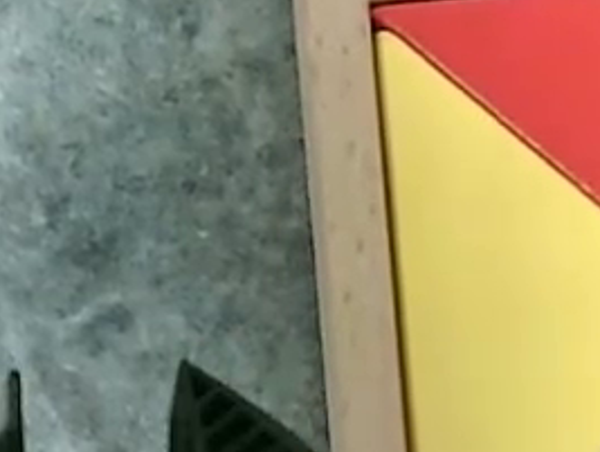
distance the spot at (432, 79) and the spot at (185, 297)
1) 5 cm
2) 3 cm
=> 1
the depth at the spot at (576, 432)?
1) 17 cm
2) 29 cm
=> 1
Using depth, how far is the spot at (135, 396) from the spot at (533, 82)?
1) 37 cm
2) 17 cm
3) 8 cm
=> 3
